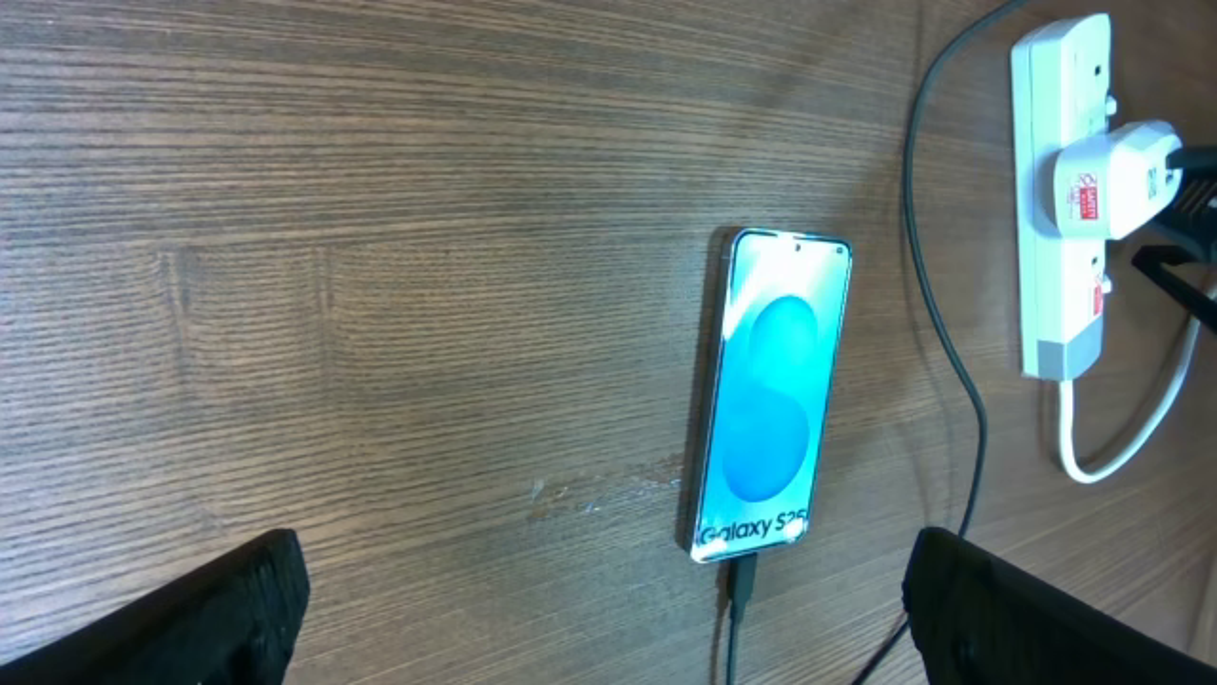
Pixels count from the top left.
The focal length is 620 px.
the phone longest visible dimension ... 0.145 m.
